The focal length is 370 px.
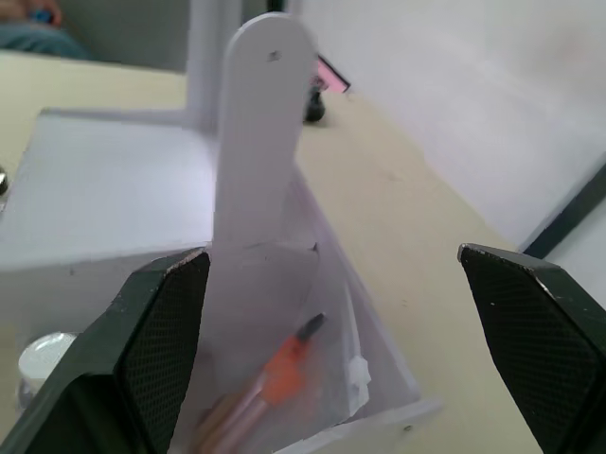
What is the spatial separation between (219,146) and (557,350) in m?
0.139

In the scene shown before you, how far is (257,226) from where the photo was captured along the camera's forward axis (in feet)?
0.665

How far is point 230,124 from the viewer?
0.156 meters

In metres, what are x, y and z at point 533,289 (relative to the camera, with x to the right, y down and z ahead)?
(0.044, 0.013, 0.071)

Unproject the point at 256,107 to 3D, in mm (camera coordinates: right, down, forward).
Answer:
(-20, -47, 153)

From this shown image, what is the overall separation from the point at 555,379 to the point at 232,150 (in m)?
0.139

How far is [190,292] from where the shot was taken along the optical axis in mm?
85

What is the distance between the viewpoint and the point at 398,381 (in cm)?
16.9

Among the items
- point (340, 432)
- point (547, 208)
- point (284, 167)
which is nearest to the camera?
point (340, 432)

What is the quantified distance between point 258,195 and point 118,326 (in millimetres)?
130

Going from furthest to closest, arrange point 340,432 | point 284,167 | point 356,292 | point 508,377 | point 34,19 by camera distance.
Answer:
point 34,19 > point 356,292 > point 284,167 > point 340,432 > point 508,377

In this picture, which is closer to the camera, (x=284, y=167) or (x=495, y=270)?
(x=495, y=270)

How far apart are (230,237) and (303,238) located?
0.162 feet

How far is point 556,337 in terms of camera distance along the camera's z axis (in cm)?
6.5

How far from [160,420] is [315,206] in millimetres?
180

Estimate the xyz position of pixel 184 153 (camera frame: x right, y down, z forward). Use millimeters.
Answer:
(-87, -49, 269)

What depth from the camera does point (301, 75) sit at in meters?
0.147

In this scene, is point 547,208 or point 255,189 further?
point 547,208

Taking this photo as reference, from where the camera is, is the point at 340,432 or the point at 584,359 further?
the point at 340,432

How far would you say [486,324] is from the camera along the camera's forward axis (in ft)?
0.299

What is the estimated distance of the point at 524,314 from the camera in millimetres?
74

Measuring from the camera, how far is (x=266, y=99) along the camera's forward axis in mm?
152
